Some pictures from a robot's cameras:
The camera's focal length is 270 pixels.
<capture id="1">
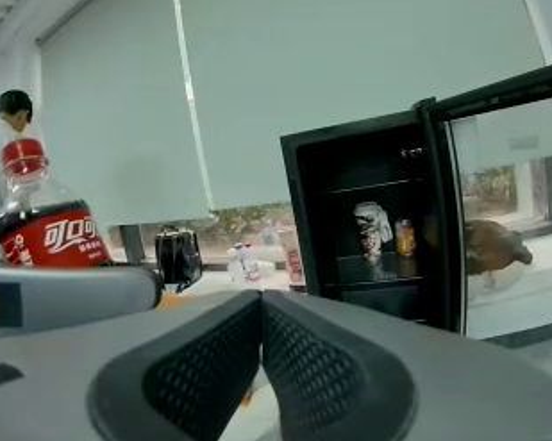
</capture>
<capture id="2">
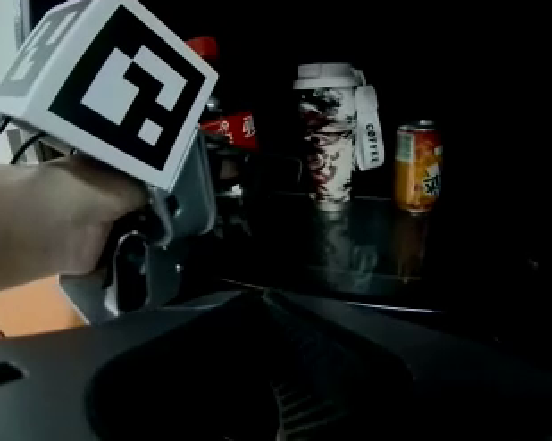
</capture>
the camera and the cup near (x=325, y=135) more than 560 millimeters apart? no
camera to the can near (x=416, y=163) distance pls 299 millimeters
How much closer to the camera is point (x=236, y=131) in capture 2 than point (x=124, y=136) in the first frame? 1344 millimeters
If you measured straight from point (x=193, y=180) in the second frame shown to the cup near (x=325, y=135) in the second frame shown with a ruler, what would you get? 223 millimeters
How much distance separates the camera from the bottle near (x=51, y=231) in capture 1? 118 millimeters
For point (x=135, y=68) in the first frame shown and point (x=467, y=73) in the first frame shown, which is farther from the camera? point (x=135, y=68) in the first frame shown
